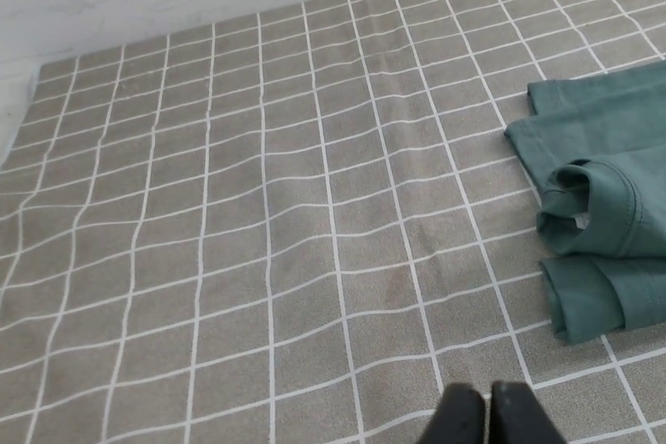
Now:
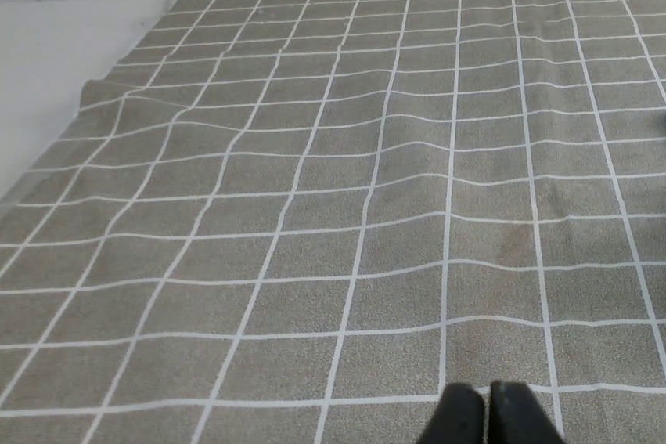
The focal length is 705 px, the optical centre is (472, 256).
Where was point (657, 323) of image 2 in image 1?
[515, 333]
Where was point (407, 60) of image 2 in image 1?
[272, 116]
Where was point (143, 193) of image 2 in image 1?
[68, 304]
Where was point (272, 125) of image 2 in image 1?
[165, 210]
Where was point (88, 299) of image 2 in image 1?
[50, 417]
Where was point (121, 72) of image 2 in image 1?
[7, 180]
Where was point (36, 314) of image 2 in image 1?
[9, 441]
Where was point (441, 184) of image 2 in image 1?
[327, 244]
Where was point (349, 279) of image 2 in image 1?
[268, 348]
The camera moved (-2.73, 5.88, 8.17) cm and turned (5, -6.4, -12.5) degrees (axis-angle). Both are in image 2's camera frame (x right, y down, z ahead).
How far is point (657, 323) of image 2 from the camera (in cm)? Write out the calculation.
Same point in image 1: (515, 333)
Lens distortion: small
Without the rotation = (515, 333) rotated by (-5, 6.4, 12.5) degrees = (570, 413)
Shift in y = 413 - 323 = 90 px
Pixels from centre = 413 - 256 = 157 px
Depth = (focal length * move down - pixels from centre * move ahead) / shift = (705 * 5.88 - 157 * 8.17) / 90 = (4145.4 - 1282.69) / 90 = 2862.71 / 90 = 31.8 cm
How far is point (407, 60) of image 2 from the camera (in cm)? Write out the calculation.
Same point in image 1: (272, 116)
Lens distortion: small
Without the rotation = (272, 116) rotated by (-5, 6.4, 12.5) degrees = (383, 151)
Shift in y = 151 - 60 = 91 px
Pixels from centre = 151 - 256 = -105 px
Depth = (focal length * move down - pixels from centre * move ahead) / shift = (705 * 5.88 - (-105) * 8.17) / 91 = (4145.4 - (-857.85)) / 91 = 5003.25 / 91 = 55.0 cm
